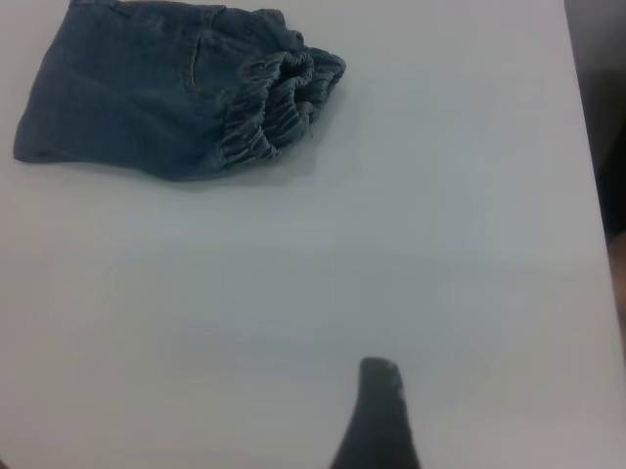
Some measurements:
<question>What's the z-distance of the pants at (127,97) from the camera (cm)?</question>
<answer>54.7 centimetres</answer>
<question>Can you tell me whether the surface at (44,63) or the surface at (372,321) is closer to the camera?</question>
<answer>the surface at (372,321)</answer>
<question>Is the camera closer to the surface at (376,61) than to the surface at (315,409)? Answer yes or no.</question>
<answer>no</answer>
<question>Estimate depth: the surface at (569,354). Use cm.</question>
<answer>43.3 centimetres</answer>
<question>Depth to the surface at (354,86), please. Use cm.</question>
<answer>57.8 centimetres</answer>
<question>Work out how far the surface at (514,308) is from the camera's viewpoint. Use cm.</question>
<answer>45.2 centimetres</answer>
